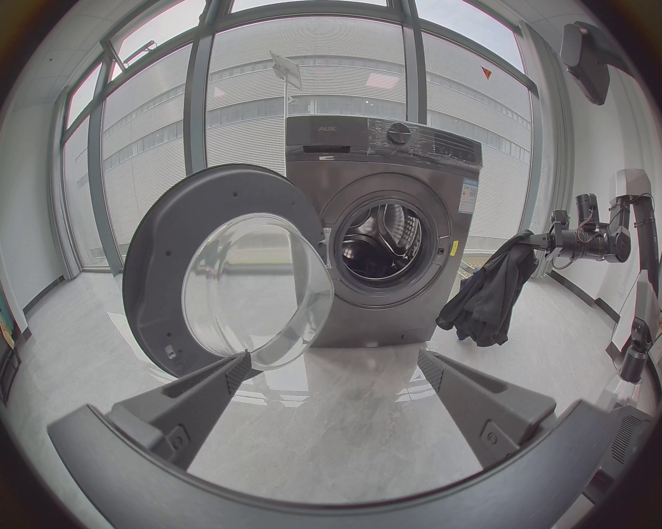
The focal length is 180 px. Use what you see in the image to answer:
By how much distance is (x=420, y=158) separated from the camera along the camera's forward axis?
0.404 m

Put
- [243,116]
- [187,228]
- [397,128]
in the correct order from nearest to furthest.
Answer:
[187,228] < [397,128] < [243,116]

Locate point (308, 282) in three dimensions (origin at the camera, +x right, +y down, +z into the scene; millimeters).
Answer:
(-51, 41, 391)

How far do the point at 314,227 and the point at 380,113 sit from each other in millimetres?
1094

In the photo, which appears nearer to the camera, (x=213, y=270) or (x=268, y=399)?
(x=213, y=270)

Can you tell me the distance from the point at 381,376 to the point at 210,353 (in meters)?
0.606

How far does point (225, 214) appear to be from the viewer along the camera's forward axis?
9.32 inches

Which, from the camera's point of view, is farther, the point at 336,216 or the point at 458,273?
the point at 458,273

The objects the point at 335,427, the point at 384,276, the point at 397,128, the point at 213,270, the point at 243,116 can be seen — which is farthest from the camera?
the point at 243,116

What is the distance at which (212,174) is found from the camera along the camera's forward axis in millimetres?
209

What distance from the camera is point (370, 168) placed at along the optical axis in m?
0.424

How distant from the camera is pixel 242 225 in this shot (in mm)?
265

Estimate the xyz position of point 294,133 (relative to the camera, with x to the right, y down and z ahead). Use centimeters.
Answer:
(-9.1, -32.6, 38.0)

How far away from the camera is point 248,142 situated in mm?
994

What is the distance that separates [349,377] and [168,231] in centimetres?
69.7

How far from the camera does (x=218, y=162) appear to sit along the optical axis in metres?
1.025

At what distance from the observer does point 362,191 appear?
0.461m

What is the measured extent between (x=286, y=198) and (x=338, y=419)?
25.67 inches

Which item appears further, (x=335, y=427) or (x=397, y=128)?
(x=335, y=427)

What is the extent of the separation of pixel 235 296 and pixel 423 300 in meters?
0.611

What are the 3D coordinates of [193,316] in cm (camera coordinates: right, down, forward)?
(-20.9, 8.0, 22.4)

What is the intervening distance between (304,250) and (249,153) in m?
1.105

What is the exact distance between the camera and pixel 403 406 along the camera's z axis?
0.488 m
